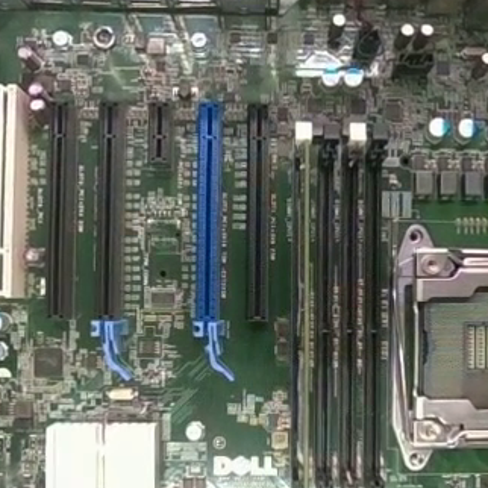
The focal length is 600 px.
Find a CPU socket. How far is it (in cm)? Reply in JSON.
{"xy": [482, 362], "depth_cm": 25.3}
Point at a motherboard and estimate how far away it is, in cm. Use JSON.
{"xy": [308, 249], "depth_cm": 25.4}
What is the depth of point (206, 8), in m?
0.255
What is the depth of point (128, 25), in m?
0.256
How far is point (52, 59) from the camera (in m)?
0.255
